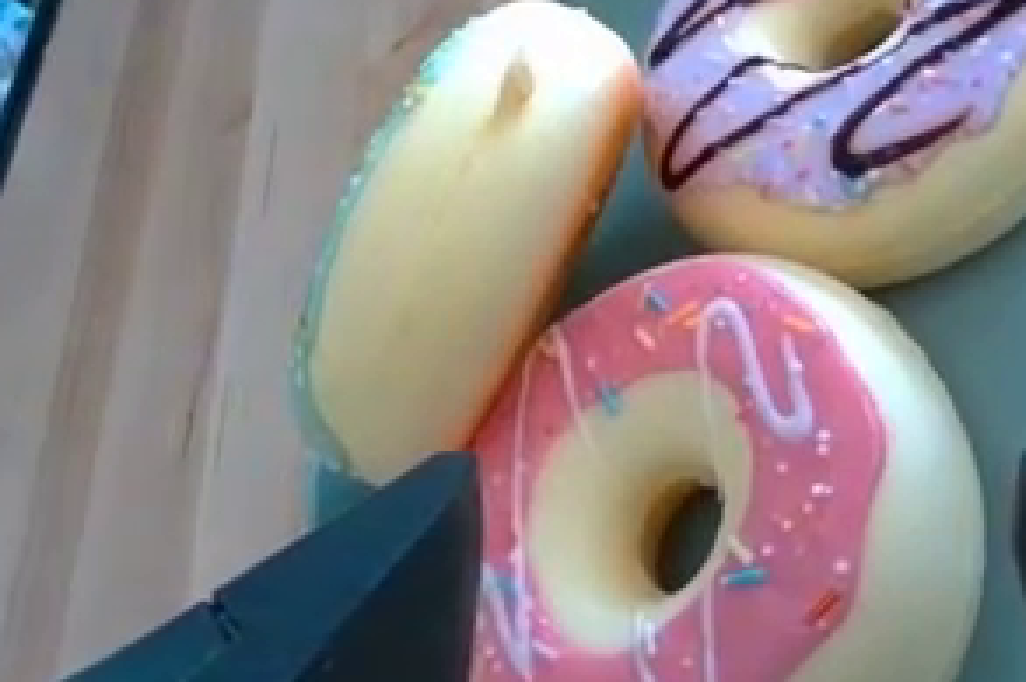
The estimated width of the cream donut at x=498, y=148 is 32 millimeters.
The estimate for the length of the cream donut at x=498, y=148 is 76 millimeters.
